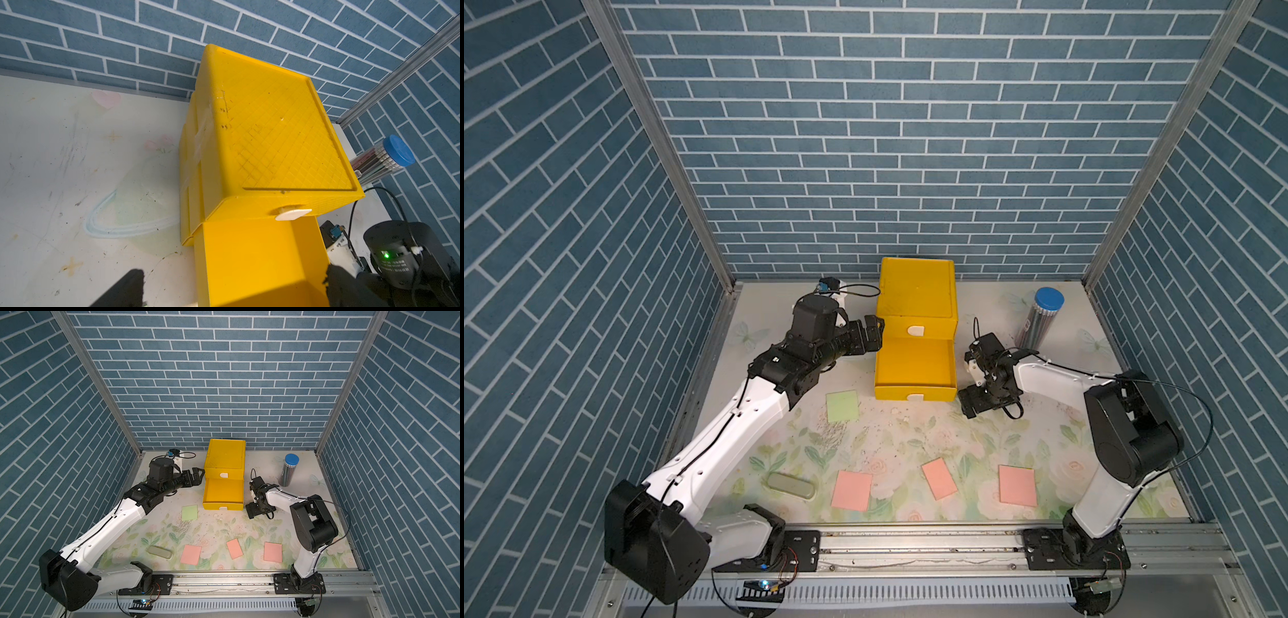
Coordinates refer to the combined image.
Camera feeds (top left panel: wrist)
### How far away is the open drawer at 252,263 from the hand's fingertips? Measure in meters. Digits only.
0.227

